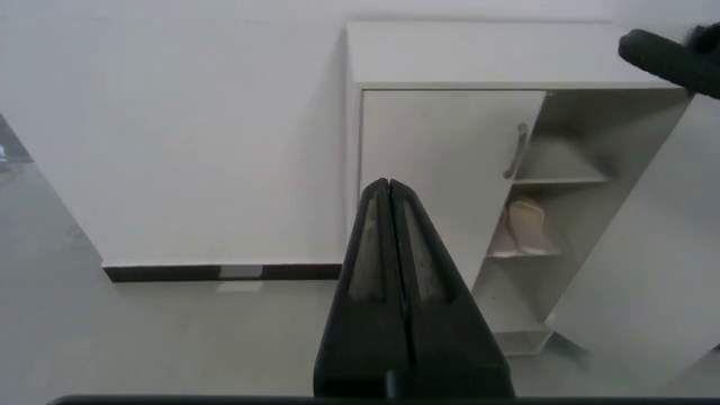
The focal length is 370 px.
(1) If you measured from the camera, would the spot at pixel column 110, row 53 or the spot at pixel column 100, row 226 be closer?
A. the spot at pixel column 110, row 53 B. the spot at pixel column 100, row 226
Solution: A.
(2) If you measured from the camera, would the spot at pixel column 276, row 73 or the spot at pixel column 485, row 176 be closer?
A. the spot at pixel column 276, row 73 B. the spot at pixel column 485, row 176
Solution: B.
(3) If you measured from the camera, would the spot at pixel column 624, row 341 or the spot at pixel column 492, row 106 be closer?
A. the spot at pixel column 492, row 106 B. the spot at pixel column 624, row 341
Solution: A.
